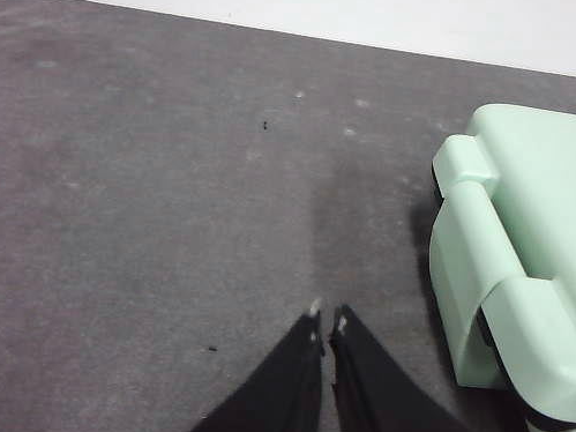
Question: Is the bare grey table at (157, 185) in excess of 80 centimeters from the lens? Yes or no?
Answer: no

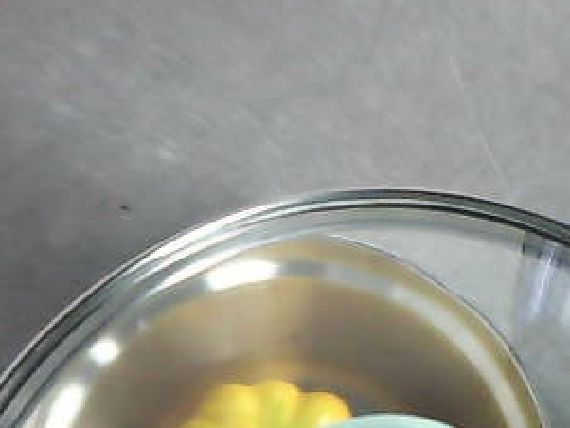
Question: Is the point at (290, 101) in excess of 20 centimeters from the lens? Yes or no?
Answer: yes

